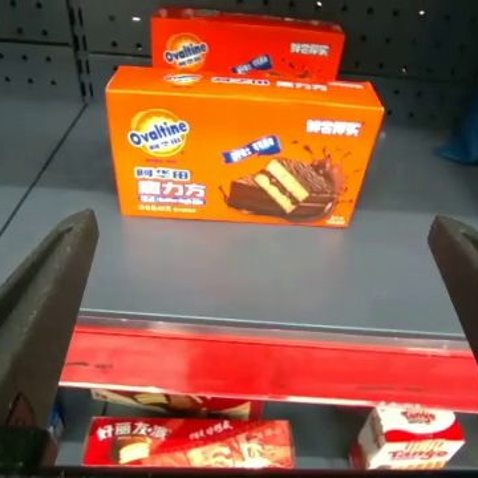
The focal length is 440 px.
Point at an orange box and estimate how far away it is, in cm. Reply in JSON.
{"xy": [243, 146], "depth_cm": 29.9}
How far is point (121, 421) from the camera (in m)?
0.543
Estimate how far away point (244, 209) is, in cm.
33.3
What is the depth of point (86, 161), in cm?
38.6
